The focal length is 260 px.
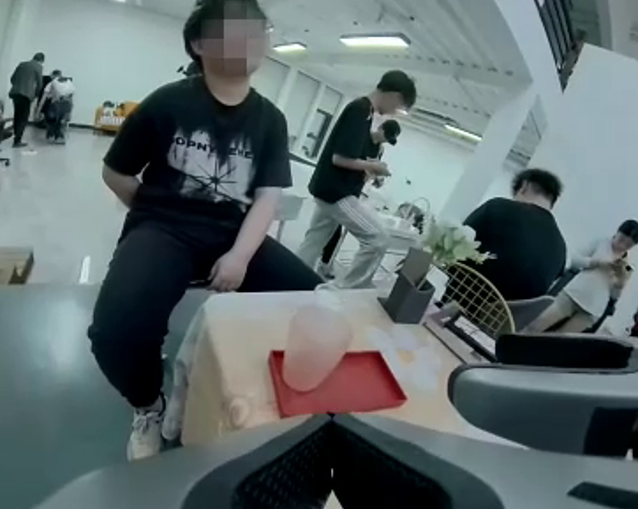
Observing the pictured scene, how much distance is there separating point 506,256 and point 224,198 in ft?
3.408

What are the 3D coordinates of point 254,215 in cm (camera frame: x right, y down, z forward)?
(-19.8, -12.1, 81.2)

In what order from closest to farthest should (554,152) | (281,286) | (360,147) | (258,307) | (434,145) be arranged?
(258,307), (281,286), (360,147), (554,152), (434,145)

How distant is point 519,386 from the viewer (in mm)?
79

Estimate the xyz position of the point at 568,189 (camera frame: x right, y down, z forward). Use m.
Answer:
(2.770, -0.812, 2.298)

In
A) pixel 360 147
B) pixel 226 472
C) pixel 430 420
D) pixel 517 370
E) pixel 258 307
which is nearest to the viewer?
pixel 226 472

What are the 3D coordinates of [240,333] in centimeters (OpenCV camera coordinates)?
(-11.7, 11.6, 37.5)

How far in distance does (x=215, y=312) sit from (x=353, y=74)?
231.55 inches

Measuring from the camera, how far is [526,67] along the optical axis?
1.927 m

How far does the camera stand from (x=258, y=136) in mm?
776

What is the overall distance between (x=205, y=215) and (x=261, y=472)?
2.483ft

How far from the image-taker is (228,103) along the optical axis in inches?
27.31

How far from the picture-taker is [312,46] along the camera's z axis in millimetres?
4367

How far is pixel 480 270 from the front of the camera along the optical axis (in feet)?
3.235

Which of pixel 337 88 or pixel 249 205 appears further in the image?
pixel 337 88

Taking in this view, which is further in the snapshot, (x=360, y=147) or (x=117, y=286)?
(x=360, y=147)

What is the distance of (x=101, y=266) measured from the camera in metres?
1.476

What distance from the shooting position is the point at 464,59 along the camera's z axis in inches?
107.36

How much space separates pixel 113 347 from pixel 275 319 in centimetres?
35.5

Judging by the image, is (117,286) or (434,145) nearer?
(117,286)

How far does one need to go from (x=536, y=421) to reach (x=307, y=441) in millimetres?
88

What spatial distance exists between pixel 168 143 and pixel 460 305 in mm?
1150

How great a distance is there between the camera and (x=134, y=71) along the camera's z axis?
3.513m
